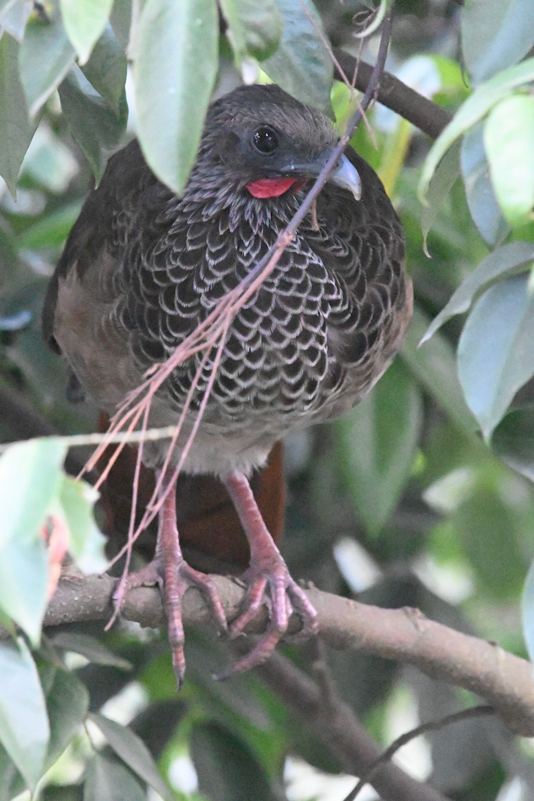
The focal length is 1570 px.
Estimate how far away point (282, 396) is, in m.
0.711
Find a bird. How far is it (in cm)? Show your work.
Pixel: (269, 339)
Edge pixels: (183, 680), (255, 89)
Span in pixels = sqrt((255 - 183)^2 + (680 - 89)^2) = 595 px
Actual span: about 27.3 cm
Depth = focal length * actual span / span in pixels = 1570 * 27.3 / 595 = 72.0 cm
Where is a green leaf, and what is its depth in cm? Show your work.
Pixel: (380, 445)
Edge pixels: (366, 528), (397, 362)
Span in pixels = sqrt((397 - 366)^2 + (528 - 362)^2) = 169 px
Actual span: about 8.3 cm
Depth = focal length * actual span / span in pixels = 1570 * 8.3 / 169 = 77.1 cm
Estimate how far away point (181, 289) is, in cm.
69.3
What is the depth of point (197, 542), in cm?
85.6
